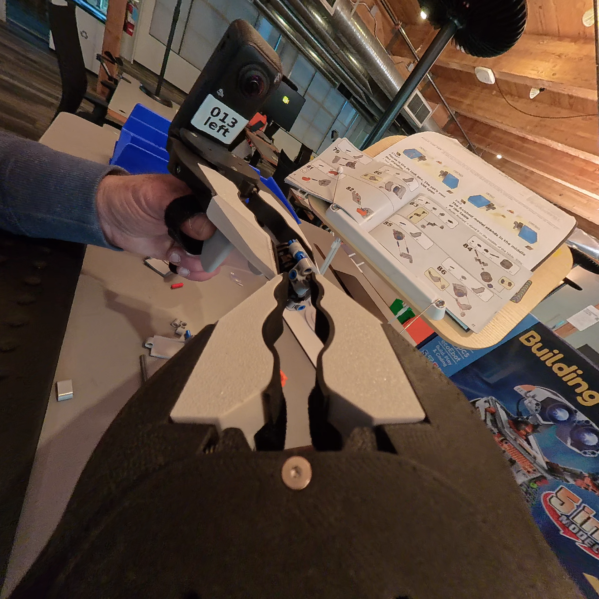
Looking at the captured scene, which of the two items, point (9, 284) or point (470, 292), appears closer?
point (9, 284)

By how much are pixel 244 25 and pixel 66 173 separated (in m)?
0.182

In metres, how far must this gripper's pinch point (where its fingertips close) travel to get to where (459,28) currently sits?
1.256

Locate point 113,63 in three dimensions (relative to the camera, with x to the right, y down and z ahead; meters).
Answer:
(-1.390, -1.763, 1.880)

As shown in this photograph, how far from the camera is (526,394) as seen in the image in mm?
302

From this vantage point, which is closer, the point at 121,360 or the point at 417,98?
the point at 121,360

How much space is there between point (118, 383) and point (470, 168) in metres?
0.553

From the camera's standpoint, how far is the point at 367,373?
7.5cm

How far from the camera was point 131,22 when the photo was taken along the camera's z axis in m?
3.288

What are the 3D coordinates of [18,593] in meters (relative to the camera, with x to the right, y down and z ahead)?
(-0.043, 0.045, 0.039)

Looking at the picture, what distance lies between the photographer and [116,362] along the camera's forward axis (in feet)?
0.735

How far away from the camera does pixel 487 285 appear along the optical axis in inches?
12.58

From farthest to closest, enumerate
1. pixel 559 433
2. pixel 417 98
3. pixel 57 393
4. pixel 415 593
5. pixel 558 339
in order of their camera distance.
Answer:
pixel 417 98 → pixel 558 339 → pixel 559 433 → pixel 57 393 → pixel 415 593

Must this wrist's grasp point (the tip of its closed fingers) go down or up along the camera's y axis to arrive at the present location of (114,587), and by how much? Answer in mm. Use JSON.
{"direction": "down", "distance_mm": 57}

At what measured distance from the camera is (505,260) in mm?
333

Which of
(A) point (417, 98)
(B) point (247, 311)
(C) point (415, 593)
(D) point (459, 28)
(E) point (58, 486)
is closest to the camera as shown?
(C) point (415, 593)

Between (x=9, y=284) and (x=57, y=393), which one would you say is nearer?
(x=57, y=393)

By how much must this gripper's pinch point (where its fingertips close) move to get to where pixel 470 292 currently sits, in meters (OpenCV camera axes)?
(0.215, 0.006, 0.164)

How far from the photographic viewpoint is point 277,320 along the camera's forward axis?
10.2 cm

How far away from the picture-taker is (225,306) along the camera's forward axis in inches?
14.00

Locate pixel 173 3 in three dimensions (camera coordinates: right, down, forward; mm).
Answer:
(-2196, -5180, 4395)

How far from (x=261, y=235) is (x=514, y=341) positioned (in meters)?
0.356

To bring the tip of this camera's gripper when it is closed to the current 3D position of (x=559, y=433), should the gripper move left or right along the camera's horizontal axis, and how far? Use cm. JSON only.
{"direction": "right", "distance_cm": 28.2}

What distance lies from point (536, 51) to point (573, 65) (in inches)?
19.23

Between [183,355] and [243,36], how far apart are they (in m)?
0.211

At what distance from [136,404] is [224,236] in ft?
0.417

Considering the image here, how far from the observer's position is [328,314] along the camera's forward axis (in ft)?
0.327
